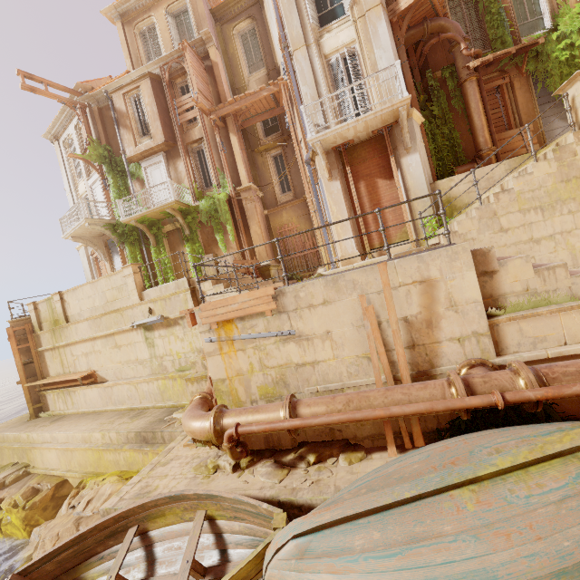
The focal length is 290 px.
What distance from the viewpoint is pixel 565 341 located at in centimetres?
472

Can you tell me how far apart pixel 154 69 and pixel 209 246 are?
10.6 metres

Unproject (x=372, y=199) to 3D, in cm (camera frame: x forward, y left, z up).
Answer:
(1070, -306, 333)

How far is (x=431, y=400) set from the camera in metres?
4.51

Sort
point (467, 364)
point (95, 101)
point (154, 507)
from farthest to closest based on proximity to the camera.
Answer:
1. point (95, 101)
2. point (154, 507)
3. point (467, 364)

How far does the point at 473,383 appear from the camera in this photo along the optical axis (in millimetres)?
4426

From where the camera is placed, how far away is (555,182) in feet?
23.2

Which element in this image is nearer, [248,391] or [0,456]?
[248,391]

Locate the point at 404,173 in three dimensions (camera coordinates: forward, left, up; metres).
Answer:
(9.94, -3.93, 3.99)

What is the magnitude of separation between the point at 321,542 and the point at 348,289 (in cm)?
364

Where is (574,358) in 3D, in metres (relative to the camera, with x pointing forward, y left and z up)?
(4.71, -4.62, -1.11)

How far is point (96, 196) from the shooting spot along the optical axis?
62.8 feet

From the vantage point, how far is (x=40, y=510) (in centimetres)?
1016

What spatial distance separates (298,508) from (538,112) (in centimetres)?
1576

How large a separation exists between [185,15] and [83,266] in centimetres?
1718

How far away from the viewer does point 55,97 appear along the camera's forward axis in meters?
16.5

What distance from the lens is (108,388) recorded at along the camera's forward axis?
12.5 m

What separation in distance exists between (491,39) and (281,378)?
15.1 m

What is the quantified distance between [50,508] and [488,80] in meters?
23.2

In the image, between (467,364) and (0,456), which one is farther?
(0,456)

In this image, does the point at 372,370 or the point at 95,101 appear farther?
the point at 95,101

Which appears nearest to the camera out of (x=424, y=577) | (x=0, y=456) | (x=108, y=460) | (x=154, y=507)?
(x=424, y=577)

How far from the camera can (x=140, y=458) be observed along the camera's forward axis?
9156 mm
